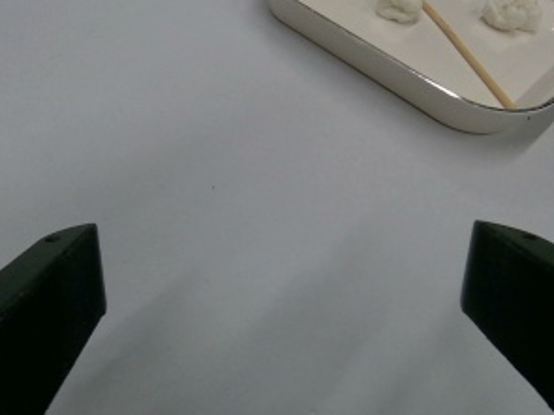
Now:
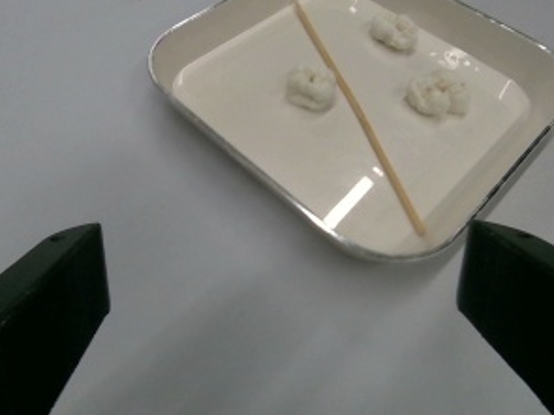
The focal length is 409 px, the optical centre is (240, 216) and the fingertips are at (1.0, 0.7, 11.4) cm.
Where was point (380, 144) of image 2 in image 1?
[466, 47]
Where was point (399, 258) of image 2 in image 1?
[501, 110]
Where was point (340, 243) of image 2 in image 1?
[453, 99]
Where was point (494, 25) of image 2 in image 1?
out of view
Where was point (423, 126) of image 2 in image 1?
[500, 39]
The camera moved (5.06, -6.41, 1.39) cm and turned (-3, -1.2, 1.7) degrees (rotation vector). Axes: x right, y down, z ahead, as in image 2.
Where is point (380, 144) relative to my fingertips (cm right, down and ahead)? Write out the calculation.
Same point in image 1: (466, 47)
Lens distortion: small
With the camera's turn undone = (466, 47) rotated by (3, 1.2, -1.7) degrees = (477, 12)
Disparity in y = 12 - 144 = -132 px
Pixels from centre = 12 - 216 = -204 px
Depth = (focal length * move down - pixels from centre * move ahead) / disparity = (409 * (-6.41) - (-204) * 1.39) / (-132) = (-2621.69 - (-283.56)) / (-132) = -2338.13 / (-132) = 17.7 cm
Right of the camera = (x - centre x) * depth / focal length = (380 - 240) * 17.7 / 409 = 6.1 cm
Down from the camera = (y - centre y) * depth / focal length = (144 - 216) * 17.7 / 409 = -3.1 cm
Offset = (right, down, depth) - fingertips = (6.1, -3.1, 17.7) - (1.0, 0.7, 11.4) = (5.1, -3.8, 6.3) cm
Between the fingers? no
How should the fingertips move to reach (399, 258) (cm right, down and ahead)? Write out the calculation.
Same point in image 1: (501, 110)
Lens distortion: small
With the camera's turn undone = (501, 110) rotated by (3, 1.2, -1.7) degrees = (514, 77)
Disparity in y = 77 - 258 = -181 px
Pixels from centre = 77 - 216 = -139 px
Depth = (focal length * move down - pixels from centre * move ahead) / disparity = (409 * (-6.41) - (-139) * 1.39) / (-181) = (-2621.69 - (-193.21)) / (-181) = -2428.48 / (-181) = 13.4 cm
Right of the camera = (x - centre x) * depth / focal length = (399 - 240) * 13.4 / 409 = 5.2 cm
Down from the camera = (y - centre y) * depth / focal length = (258 - 216) * 13.4 / 409 = 1.4 cm
Offset = (right, down, depth) - fingertips = (5.2, 1.4, 13.4) - (1.0, 0.7, 11.4) = (4.2, 0.7, 2.0) cm
Between the fingers? no
